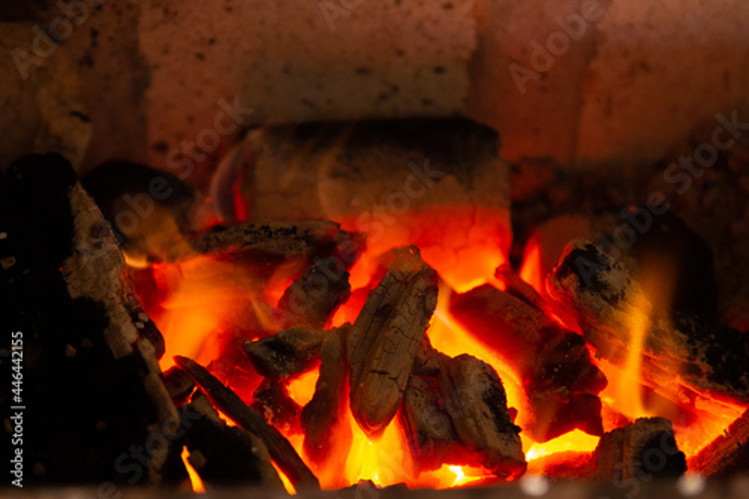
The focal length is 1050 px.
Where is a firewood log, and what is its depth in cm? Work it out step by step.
Position in the image: (387, 185)
Edge pixels: (246, 158), (507, 206)
Size in the image = √((507 - 246)² + (206 - 158)²) = 265 px
Physical size ≈ 16.0 cm
Depth = focal length × physical size / size in the image = 1050 × 16.0 / 265 = 63.4 cm
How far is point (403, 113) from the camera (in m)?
0.645
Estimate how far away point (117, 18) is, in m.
0.598
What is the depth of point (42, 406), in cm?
48.8
